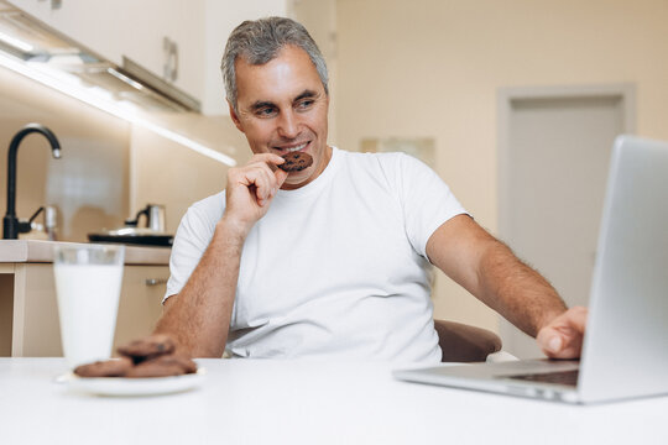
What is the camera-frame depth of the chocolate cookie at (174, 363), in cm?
68.1
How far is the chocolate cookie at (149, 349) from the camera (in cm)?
66.2
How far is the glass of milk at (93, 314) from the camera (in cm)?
74.4
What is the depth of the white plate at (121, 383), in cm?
64.6
